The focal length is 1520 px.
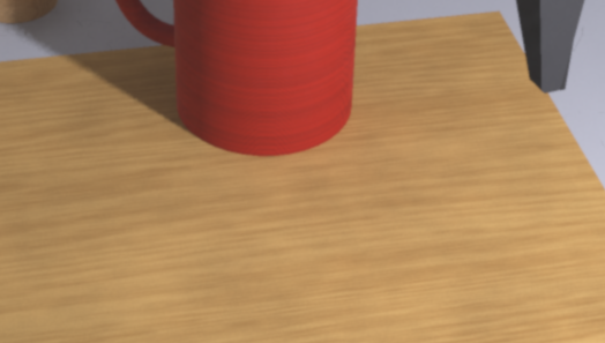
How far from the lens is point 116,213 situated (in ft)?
2.04

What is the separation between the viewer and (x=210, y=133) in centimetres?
65.4

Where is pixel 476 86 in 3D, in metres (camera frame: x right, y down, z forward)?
(0.080, -0.039, 0.697)

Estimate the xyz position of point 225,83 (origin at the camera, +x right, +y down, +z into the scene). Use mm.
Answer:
(-32, -37, 633)

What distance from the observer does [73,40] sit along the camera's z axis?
72.2 centimetres

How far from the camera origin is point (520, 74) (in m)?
0.70

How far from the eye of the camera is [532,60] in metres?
0.28

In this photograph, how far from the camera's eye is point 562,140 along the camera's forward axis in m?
0.67

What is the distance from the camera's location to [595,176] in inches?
25.49

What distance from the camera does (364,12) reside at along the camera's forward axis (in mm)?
748

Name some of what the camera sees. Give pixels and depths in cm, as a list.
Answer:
- mug [255,7]: 60.6 cm
